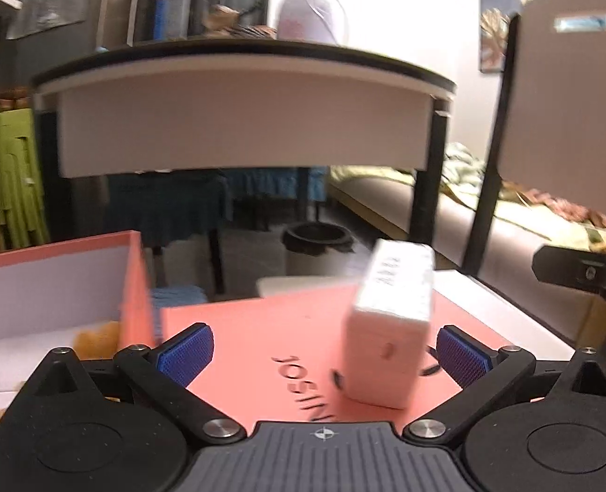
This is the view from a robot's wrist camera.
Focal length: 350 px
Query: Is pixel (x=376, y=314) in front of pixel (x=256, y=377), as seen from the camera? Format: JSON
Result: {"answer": true}
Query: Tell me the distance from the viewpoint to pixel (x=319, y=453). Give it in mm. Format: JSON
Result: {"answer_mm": 54}
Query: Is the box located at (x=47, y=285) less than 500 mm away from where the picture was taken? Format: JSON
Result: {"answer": true}
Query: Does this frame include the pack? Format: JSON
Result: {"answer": true}
